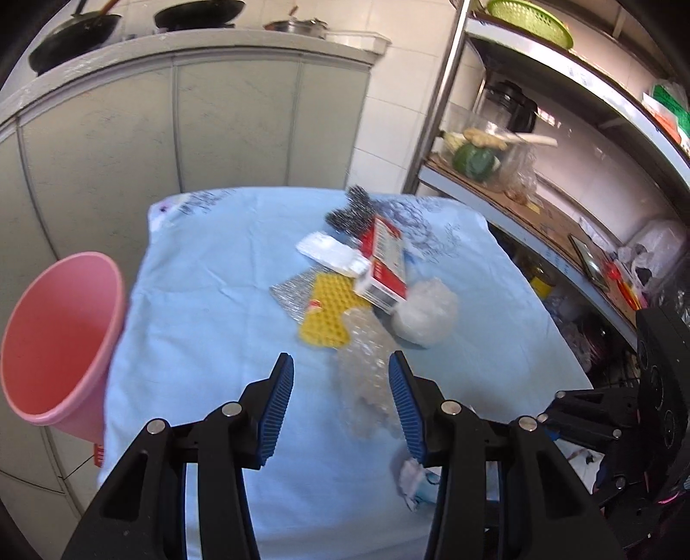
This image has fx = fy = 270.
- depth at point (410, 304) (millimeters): 225
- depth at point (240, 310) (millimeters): 232
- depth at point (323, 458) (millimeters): 159
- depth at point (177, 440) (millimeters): 63
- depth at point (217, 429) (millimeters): 64
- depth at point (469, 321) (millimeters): 277
